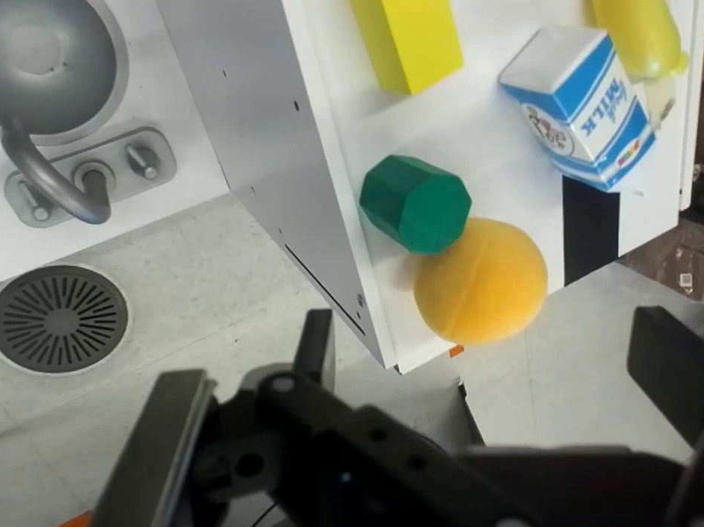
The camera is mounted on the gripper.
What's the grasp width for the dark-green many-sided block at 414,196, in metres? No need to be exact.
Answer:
0.05 m
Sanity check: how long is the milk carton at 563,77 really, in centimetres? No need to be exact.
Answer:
9 cm
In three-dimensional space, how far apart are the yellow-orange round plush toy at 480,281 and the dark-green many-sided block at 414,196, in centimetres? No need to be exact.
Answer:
6 cm
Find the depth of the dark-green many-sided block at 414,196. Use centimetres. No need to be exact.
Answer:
24 cm
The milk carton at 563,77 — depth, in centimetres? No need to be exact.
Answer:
25 cm
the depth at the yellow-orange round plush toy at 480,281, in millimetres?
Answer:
265 mm
